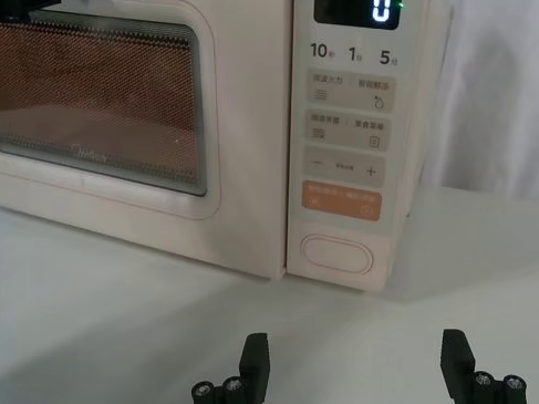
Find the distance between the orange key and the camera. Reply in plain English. Approximately 315 mm.
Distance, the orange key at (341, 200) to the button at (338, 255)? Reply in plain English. About 47 mm.
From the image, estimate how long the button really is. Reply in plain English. Probably 58 mm.
